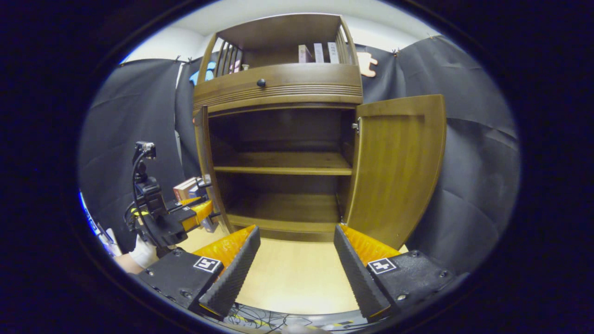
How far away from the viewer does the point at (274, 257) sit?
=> Approximately 0.507 m.
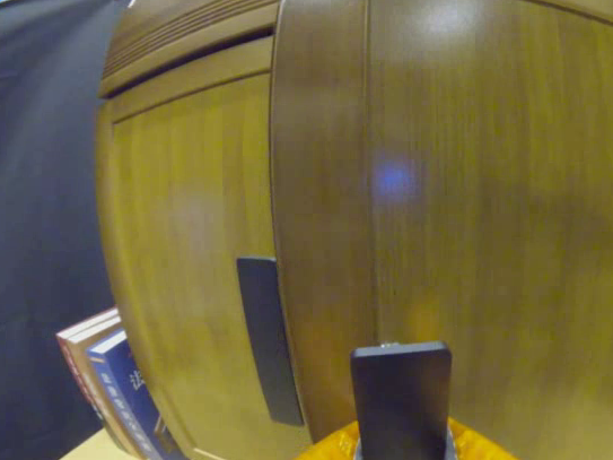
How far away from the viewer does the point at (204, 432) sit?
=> Approximately 0.372 m.
